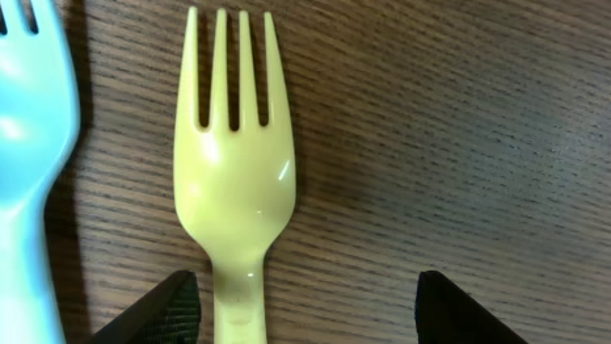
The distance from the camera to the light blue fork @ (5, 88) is 8.2cm.
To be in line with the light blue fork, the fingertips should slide 5.9cm to the left.
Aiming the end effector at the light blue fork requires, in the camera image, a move up.
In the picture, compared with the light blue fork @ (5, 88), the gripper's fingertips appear lower.
